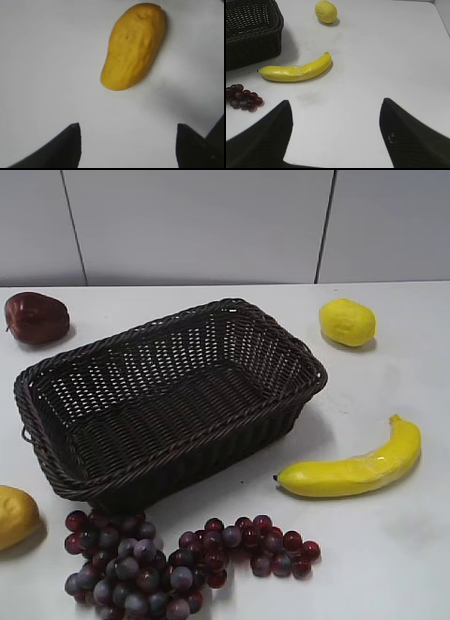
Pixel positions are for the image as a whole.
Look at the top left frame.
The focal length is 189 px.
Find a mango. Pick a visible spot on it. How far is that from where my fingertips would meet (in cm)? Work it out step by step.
Where the fingertips would meet: pixel (127, 136), depth ≈ 12.0 cm
Mango: pixel (133, 45), depth ≈ 23.3 cm
Forward = object depth - fingertip depth = 23.3 - 12.0 = 11.3 cm
Right of the fingertips ≈ 1.0 cm
Down from the fingertips ≈ -8.2 cm
Total distance = √(forward² + right² + down²) = √(11.3² + 1.0² + (-8.2)²) = 14.0 cm
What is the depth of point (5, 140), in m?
0.360
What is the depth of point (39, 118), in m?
0.337
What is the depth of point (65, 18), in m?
0.307
